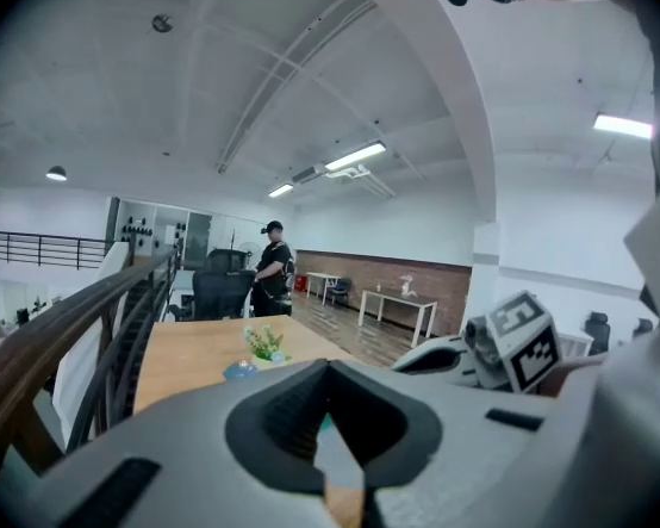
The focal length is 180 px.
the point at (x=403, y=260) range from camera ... 3440 millimetres
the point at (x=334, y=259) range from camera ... 4746 millimetres
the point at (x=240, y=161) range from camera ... 3871 millimetres
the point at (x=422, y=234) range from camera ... 3179 millimetres
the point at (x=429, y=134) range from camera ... 2195 millimetres
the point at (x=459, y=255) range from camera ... 2698 millimetres
